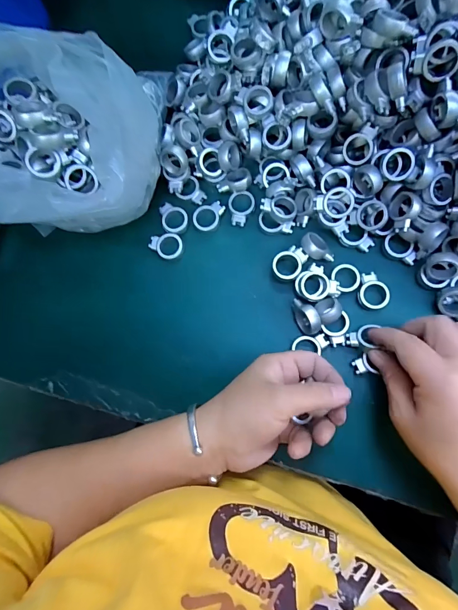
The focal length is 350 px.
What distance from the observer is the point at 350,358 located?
312 mm

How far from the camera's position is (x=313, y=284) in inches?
12.56

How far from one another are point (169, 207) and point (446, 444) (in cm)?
30.1

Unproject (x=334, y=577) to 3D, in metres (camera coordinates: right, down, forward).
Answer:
(0.057, 0.149, 0.191)

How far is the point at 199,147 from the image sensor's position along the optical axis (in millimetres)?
337

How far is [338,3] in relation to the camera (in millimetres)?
271

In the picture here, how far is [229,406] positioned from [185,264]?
16.0 centimetres

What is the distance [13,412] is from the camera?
1304mm

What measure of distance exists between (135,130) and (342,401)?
0.250 meters

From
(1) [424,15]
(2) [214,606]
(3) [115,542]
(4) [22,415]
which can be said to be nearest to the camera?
(2) [214,606]

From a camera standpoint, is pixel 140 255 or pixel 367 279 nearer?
pixel 367 279

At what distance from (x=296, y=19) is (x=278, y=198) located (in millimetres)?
150

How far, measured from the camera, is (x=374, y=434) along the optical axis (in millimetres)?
307

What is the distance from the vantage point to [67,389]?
33.3 cm

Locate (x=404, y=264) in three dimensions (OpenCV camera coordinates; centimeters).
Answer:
(16.0, -3.7, 31.9)

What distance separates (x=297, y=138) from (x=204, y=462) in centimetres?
28.0

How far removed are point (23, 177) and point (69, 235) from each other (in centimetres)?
9.2

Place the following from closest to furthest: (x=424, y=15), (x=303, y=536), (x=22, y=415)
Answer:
1. (x=303, y=536)
2. (x=424, y=15)
3. (x=22, y=415)

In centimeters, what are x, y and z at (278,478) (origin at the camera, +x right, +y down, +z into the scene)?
(4.3, 15.3, 30.7)

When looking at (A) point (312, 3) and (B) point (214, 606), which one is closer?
(B) point (214, 606)

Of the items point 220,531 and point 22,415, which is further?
point 22,415

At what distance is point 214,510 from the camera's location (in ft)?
0.668

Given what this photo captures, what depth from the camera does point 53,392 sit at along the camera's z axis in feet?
1.099
